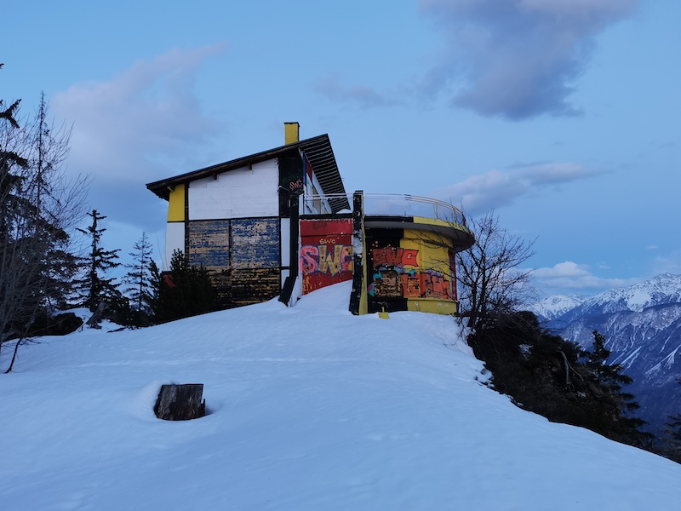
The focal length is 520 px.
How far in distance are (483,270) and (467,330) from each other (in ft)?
8.54

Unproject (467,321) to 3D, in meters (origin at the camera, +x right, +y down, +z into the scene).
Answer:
(5.56, 2.88, 22.89)

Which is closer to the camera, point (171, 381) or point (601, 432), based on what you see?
point (171, 381)

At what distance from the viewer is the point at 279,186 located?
24484mm

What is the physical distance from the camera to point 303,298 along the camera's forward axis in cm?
2156

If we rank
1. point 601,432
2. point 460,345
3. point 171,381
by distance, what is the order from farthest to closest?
1. point 460,345
2. point 601,432
3. point 171,381

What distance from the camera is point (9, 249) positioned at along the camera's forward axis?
13.7 meters

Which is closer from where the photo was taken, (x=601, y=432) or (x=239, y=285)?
(x=601, y=432)

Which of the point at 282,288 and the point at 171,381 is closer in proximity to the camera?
the point at 171,381

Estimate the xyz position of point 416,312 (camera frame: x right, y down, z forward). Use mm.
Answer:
(3216, 2425, 22125)

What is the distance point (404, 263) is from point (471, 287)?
10.6ft

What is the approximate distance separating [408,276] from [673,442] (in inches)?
652

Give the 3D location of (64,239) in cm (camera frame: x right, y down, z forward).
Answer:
(-829, -47, 1573)

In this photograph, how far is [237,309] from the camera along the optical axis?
20719 millimetres

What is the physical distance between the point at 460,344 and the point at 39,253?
14.9 m

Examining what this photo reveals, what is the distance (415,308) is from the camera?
2352 centimetres

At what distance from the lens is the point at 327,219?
22609mm

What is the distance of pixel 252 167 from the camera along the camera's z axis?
2480cm

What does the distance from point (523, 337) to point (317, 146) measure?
13.1 metres

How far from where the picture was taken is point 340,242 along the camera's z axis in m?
22.5

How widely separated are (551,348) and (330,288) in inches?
384

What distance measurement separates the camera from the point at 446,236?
25.5 metres

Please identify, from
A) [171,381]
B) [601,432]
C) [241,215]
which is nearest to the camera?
[171,381]
